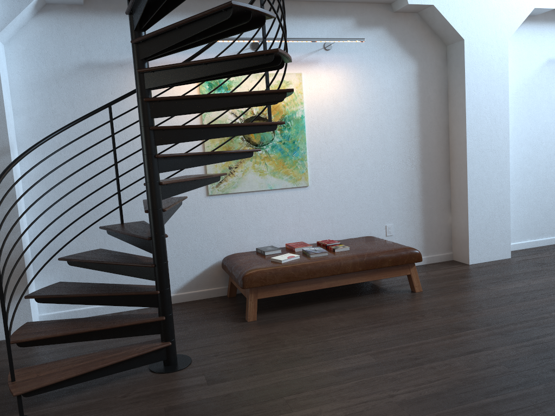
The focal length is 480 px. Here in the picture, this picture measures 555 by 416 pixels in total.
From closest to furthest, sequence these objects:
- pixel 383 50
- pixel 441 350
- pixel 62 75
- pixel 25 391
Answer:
pixel 25 391
pixel 441 350
pixel 62 75
pixel 383 50

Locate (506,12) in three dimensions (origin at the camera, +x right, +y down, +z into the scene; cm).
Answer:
(259, -221, 544)

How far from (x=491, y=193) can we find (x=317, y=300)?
8.35 ft

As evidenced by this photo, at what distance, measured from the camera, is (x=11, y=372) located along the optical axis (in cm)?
289

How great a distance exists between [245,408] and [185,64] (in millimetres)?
2102

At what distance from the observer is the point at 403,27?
5.39m

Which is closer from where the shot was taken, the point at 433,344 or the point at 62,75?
the point at 433,344

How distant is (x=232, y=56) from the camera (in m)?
2.88

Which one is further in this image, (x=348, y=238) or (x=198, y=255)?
(x=348, y=238)

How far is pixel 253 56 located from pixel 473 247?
389cm

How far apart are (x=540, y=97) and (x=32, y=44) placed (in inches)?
227

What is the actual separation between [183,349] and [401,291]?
225 centimetres

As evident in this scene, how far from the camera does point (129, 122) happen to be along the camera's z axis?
4.59m

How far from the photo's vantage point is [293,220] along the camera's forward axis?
519 centimetres

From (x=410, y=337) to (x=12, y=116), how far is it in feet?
12.6

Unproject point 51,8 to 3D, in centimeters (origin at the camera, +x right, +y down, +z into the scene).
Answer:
(-202, -179, 431)

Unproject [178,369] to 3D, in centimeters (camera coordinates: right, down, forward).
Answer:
(-68, 111, 331)

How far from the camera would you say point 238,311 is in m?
4.49

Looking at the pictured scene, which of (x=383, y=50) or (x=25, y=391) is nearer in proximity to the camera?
(x=25, y=391)

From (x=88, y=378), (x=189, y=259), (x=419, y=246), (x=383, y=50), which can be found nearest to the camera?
(x=88, y=378)

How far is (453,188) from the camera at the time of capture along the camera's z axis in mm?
5720

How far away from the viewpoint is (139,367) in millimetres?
3407

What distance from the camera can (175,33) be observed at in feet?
9.36
